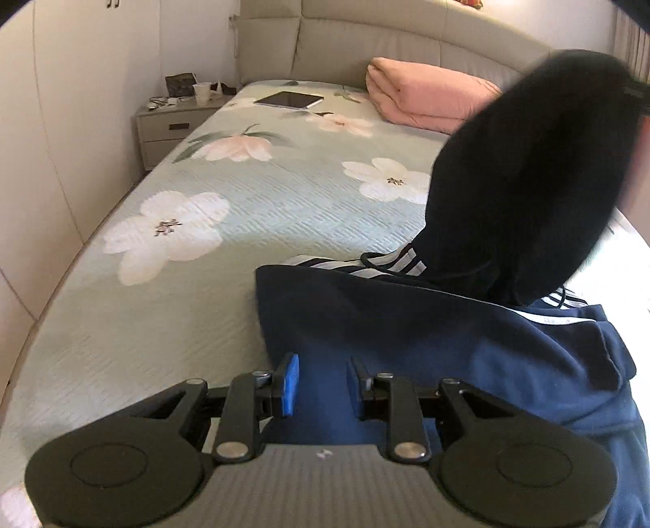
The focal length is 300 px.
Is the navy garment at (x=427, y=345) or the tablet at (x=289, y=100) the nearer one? navy garment
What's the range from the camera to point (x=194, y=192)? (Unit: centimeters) 43.7
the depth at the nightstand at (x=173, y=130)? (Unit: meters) 1.180
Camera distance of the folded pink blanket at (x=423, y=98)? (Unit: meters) 0.783
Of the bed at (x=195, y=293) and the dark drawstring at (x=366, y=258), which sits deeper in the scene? dark drawstring
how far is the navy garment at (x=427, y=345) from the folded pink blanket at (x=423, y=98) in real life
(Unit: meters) 0.870
